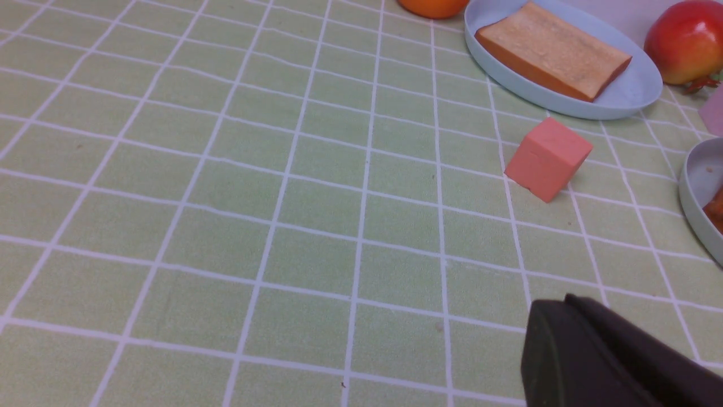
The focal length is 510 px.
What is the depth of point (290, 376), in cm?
21.7
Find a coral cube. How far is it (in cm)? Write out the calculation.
Pixel: (548, 157)
Endpoints: (526, 188), (569, 128)
Apparent size = √((569 − 526)² + (188 − 128)²) = 74 px
Real size ≈ 4.6 cm
Depth = focal length × real size ÷ apparent size = 510 × 4.6 ÷ 74 = 31.7 cm
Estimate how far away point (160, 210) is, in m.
0.261
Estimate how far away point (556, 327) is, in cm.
10.1
